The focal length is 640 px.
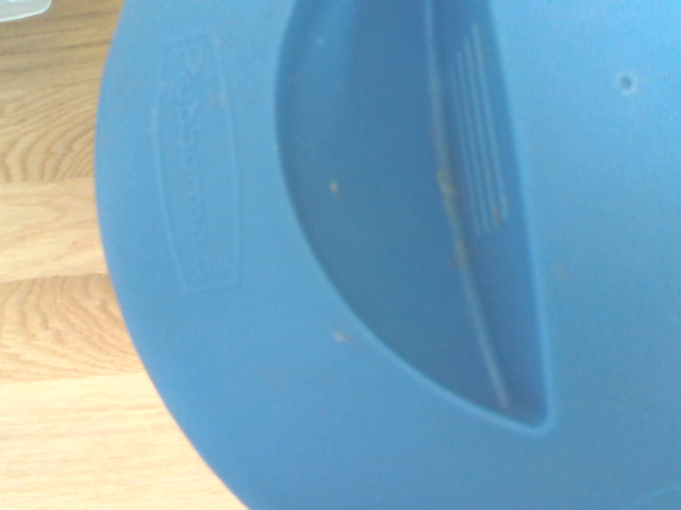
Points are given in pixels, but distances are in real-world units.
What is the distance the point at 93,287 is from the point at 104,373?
0.043 m

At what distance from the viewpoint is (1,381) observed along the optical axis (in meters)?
0.312

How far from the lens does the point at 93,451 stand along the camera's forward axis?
30.7 centimetres

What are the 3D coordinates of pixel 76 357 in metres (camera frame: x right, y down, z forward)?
(-0.129, 0.052, 0.315)

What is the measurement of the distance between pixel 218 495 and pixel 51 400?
9.2 cm

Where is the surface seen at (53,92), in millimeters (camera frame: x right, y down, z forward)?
(-150, -82, 339)

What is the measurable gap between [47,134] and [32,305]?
88mm

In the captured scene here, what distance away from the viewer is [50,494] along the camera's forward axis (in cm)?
30.3

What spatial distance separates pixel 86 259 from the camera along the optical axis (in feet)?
1.062

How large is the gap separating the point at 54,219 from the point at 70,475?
0.124 meters

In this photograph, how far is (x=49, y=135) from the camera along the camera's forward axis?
335 mm

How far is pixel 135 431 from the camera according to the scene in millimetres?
309

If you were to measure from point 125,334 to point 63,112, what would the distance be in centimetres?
12.1

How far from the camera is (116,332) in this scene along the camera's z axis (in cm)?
31.7

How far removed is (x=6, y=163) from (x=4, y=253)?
0.047m

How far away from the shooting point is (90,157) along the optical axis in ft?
1.093

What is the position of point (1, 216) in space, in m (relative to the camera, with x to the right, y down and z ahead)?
(-0.171, -0.017, 0.327)

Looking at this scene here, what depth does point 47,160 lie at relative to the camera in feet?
1.090
